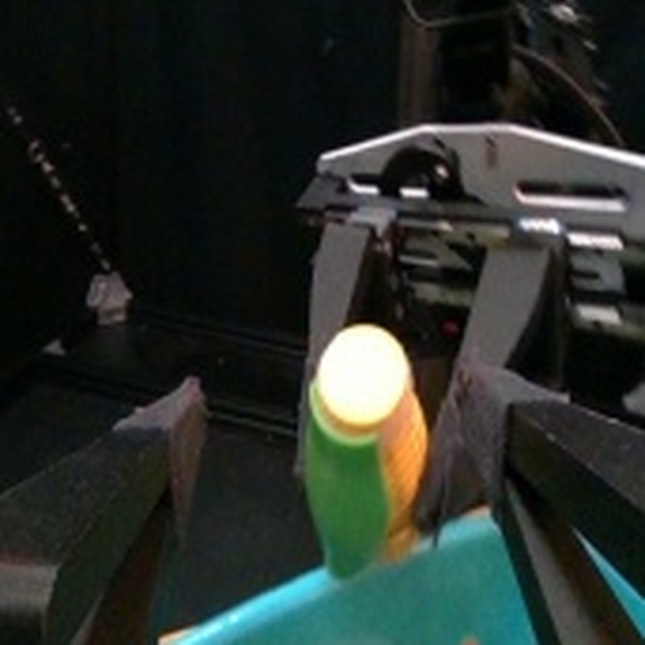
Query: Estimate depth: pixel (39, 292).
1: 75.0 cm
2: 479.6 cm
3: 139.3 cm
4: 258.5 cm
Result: 1
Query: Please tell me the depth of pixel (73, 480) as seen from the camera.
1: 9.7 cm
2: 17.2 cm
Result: 1
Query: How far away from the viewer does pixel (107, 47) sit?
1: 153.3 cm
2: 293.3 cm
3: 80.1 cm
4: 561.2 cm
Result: 3
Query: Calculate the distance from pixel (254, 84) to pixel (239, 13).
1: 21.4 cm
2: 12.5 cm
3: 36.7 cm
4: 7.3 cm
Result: 4
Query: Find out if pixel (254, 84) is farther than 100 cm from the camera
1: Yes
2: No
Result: 2
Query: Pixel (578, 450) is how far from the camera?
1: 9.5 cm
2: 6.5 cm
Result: 1
